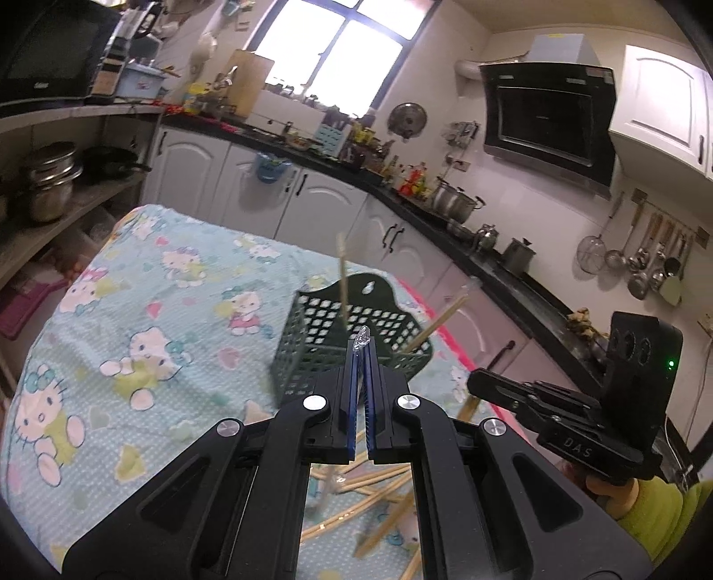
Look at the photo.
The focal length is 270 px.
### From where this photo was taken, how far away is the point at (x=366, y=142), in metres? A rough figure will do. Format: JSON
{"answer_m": 1.75}

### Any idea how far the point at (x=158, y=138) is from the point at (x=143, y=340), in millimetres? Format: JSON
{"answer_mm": 1282}

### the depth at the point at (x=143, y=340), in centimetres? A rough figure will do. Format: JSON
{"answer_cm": 26}

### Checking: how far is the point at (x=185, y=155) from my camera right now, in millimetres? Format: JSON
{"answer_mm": 1073}

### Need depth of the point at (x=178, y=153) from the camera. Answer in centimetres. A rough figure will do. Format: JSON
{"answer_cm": 105}

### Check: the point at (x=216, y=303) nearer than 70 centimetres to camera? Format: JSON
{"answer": true}

